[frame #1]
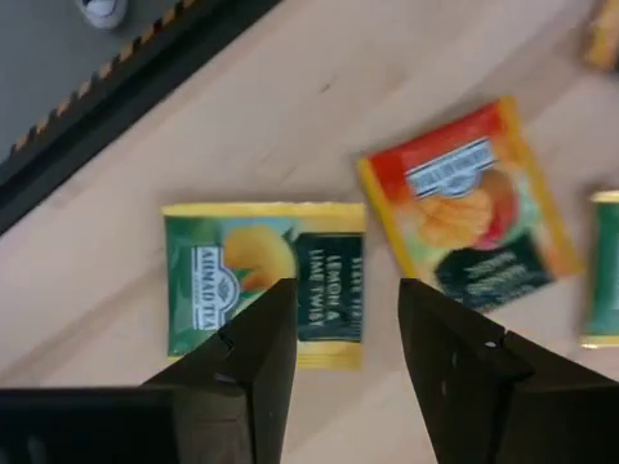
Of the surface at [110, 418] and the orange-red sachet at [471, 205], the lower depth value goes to the surface at [110, 418].
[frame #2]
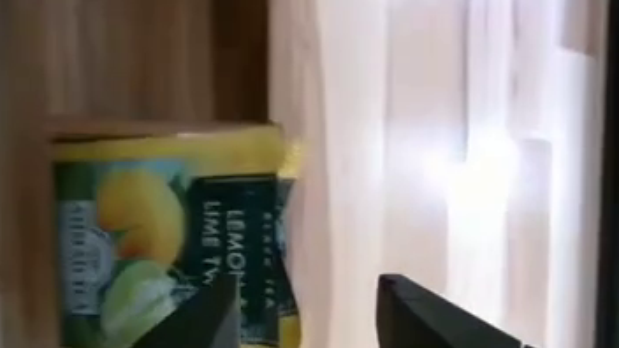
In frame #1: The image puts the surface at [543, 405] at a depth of 5.0 cm.
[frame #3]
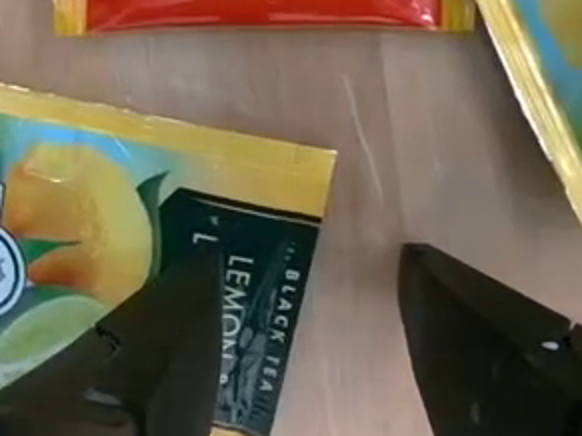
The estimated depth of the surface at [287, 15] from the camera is 9.6 cm.
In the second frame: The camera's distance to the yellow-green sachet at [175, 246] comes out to 15.5 cm.
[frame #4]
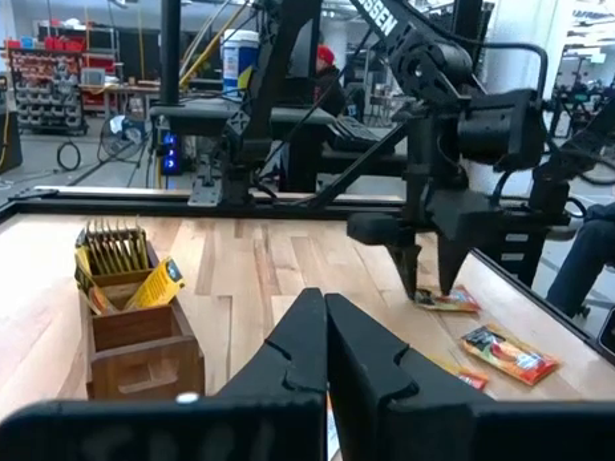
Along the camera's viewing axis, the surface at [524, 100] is 39.7 cm out.
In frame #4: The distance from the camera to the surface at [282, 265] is 66.7 cm.
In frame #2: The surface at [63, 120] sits 18.4 cm from the camera.
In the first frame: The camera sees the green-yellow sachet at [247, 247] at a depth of 15.8 cm.
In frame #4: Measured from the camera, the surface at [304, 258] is 69.4 cm away.
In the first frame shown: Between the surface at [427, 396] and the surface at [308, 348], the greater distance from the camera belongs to the surface at [308, 348].
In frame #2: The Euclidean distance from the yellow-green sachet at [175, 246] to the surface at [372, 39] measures 15.0 cm.
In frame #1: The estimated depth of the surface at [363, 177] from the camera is 16.0 cm.
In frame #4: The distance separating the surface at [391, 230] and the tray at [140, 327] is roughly 30.6 cm.
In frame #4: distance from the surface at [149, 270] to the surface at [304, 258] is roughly 27.6 cm
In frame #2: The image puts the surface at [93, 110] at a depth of 18.9 cm.
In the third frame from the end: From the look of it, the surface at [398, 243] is 27.4 cm from the camera.
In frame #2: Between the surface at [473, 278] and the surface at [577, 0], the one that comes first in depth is the surface at [473, 278].
